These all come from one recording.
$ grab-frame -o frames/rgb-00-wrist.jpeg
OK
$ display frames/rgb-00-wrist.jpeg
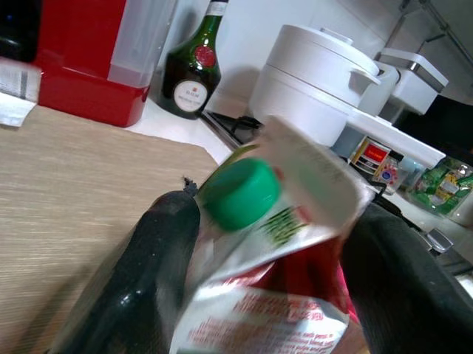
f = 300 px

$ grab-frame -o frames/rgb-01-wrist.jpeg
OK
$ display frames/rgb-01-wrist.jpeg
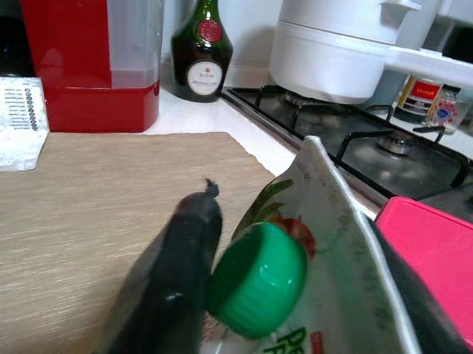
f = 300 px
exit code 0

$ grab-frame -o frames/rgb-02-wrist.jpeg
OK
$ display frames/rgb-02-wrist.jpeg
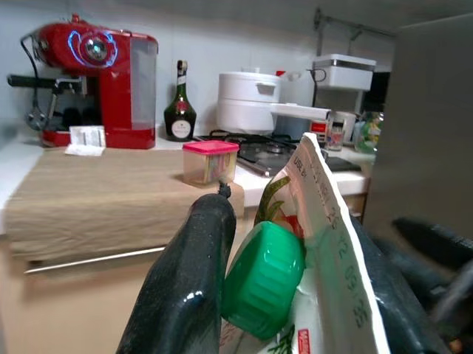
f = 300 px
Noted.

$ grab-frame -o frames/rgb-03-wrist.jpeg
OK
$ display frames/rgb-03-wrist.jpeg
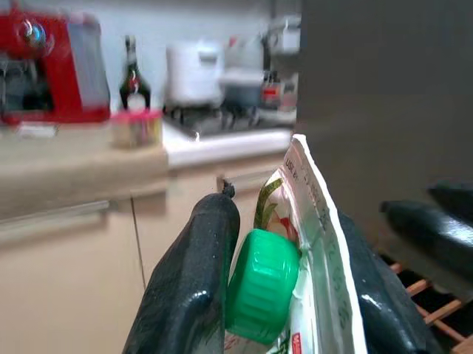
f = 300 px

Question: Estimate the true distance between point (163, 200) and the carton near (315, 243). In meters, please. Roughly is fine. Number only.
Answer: 0.58

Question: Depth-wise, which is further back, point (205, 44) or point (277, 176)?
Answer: point (205, 44)

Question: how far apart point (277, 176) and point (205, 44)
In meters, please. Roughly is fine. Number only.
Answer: 0.87

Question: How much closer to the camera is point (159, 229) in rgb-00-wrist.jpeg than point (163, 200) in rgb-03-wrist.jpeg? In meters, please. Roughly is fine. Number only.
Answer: 0.56

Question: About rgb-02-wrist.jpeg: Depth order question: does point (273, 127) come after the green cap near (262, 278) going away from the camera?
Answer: yes

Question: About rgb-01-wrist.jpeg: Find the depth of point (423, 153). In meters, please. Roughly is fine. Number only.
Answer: 0.43

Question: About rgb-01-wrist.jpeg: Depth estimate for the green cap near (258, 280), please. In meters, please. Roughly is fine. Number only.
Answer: 0.07

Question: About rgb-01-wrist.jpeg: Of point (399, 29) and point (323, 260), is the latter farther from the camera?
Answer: no

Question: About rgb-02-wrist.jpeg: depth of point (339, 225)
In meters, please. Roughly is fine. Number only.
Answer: 0.07

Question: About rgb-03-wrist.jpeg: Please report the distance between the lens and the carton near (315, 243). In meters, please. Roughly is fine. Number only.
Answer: 0.08

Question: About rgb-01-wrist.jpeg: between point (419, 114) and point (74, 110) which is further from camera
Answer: point (419, 114)

